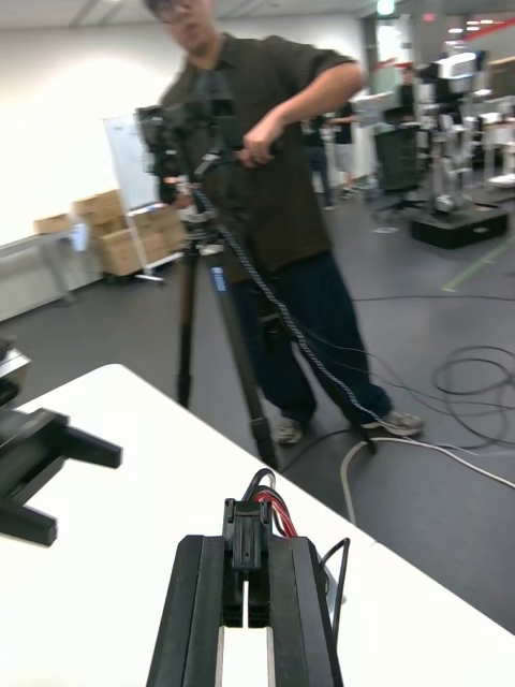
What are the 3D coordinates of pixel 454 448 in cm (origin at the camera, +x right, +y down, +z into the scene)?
(77.4, 39.5, 160.0)

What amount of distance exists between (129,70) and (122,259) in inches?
83.86

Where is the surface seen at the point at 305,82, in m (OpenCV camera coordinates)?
(0.143, -0.701, 1.116)

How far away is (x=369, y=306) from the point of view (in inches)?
115.71

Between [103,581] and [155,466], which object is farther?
[155,466]

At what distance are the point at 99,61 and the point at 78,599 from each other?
5379 millimetres

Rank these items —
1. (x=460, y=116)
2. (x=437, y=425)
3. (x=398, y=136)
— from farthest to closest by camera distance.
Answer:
1. (x=398, y=136)
2. (x=460, y=116)
3. (x=437, y=425)

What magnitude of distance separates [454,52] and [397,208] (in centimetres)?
163.8

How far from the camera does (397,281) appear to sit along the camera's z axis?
10.576 ft

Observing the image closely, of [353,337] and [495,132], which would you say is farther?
[495,132]

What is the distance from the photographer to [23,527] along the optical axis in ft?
1.09

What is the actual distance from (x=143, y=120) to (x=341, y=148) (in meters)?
5.31

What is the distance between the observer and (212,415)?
2210 millimetres

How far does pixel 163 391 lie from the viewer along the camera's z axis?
2.53 metres

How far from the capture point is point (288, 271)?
1372mm

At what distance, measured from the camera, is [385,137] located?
427.6 centimetres

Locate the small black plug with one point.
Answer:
(247, 528)

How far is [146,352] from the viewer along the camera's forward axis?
10.126 ft
